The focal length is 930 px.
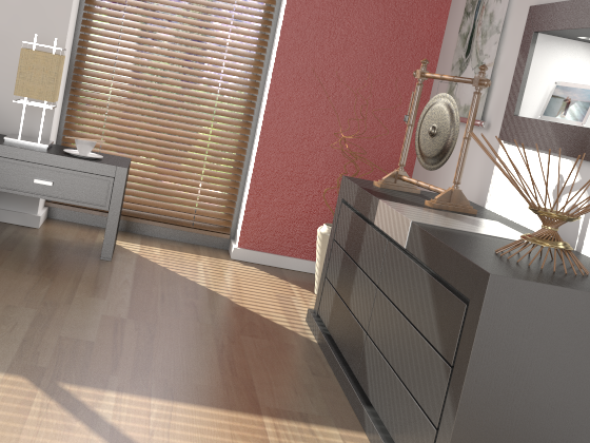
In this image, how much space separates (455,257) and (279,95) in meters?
2.49

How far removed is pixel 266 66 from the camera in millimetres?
4785

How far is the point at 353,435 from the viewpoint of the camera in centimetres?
264

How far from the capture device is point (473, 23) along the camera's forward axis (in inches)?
165

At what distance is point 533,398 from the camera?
2100 millimetres

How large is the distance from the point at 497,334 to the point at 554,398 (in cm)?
20

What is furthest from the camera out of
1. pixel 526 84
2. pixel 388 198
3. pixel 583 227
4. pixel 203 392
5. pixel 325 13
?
pixel 325 13

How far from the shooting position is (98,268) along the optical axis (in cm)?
392

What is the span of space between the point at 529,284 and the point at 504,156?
163cm

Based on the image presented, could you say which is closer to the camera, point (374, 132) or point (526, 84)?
point (526, 84)

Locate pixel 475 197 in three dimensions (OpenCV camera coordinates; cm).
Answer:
(72, -10, 383)

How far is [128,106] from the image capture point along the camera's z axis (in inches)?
187

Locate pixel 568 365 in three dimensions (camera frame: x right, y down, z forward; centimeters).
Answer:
(59, 31, 210)

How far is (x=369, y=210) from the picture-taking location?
3.17 metres

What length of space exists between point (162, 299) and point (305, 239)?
4.14ft

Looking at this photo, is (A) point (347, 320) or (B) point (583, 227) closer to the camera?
(B) point (583, 227)

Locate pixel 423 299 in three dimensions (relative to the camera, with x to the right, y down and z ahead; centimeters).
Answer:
(33, 20, 245)

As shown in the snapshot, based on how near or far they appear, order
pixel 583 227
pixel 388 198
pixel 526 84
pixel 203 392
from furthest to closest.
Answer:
pixel 526 84 → pixel 388 198 → pixel 583 227 → pixel 203 392

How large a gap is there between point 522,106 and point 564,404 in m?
1.67

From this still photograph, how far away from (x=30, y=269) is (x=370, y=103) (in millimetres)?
1919

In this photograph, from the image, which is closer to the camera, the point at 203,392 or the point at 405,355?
the point at 405,355

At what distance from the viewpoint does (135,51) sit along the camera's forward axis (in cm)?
471

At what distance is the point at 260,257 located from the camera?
15.5 feet
